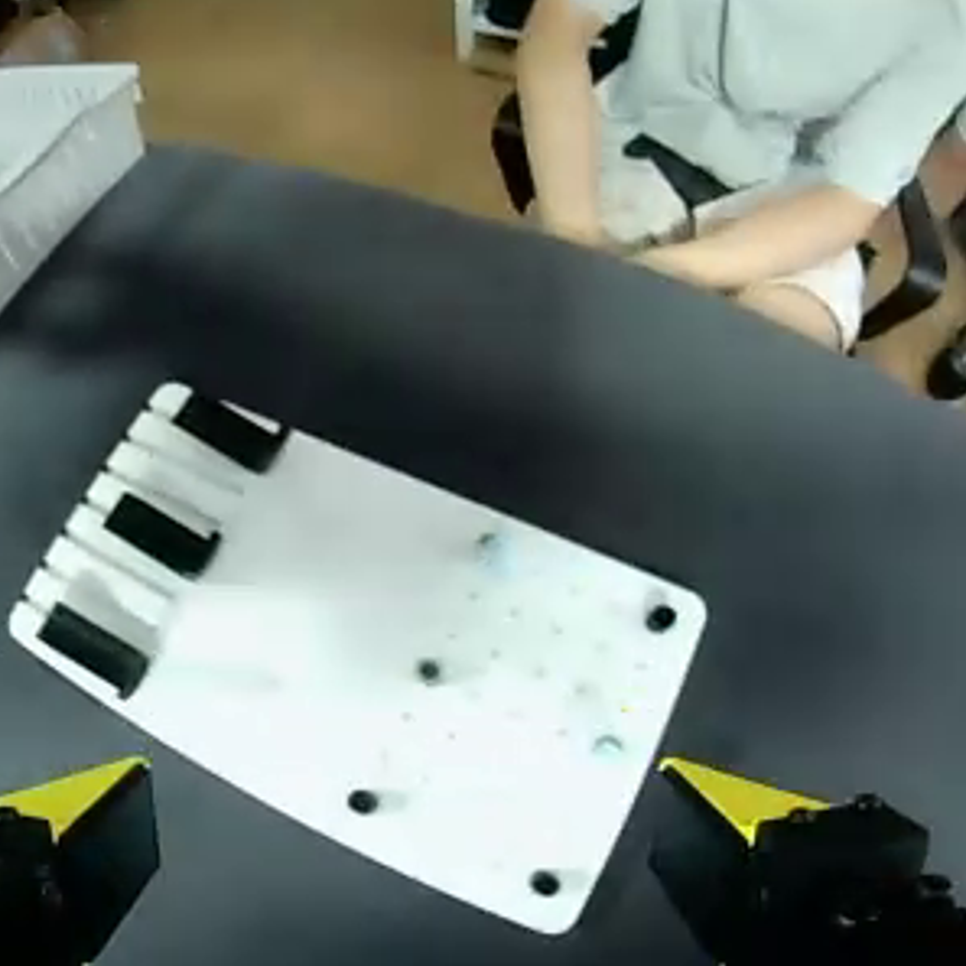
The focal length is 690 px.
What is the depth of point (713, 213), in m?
0.65
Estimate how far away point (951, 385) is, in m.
1.13
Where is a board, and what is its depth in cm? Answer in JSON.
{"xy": [372, 635], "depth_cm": 29.1}
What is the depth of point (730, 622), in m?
0.29
